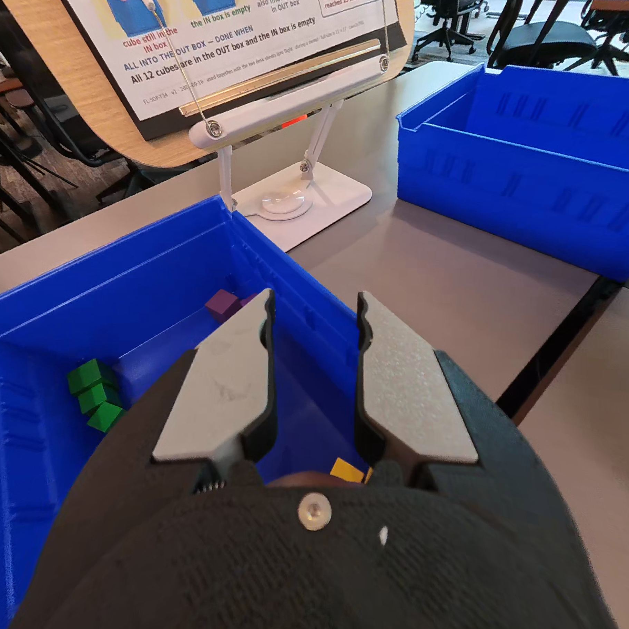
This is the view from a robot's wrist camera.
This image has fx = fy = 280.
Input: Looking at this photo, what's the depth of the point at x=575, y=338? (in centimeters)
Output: 24.9 centimeters, roughly.
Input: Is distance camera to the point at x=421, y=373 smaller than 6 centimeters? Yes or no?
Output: No
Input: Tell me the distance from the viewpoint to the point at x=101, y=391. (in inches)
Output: The point at x=101, y=391 sits about 9.4 inches away.
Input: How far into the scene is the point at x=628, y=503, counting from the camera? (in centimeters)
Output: The point at x=628, y=503 sits about 17.7 centimeters away.
